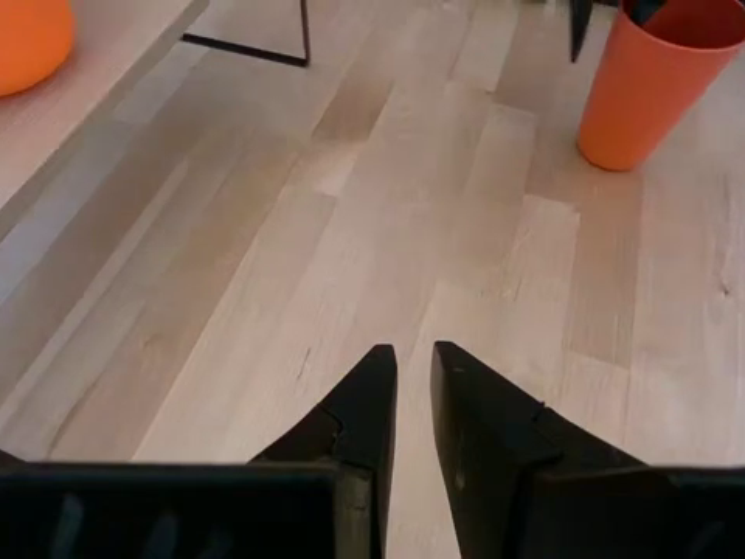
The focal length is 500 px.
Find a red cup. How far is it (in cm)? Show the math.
Position in the image: (660, 78)
Opposite edges: (609, 34), (691, 105)
Apparent size = √((691 - 609)² + (105 - 34)²) = 108 px
Real size ≈ 7.6 cm
Distance from the camera = focal length · real size / apparent size = 500 · 7.6 / 108 = 35.2 cm
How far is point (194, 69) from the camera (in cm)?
48.1
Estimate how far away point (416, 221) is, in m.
0.39
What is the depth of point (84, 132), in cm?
23.8
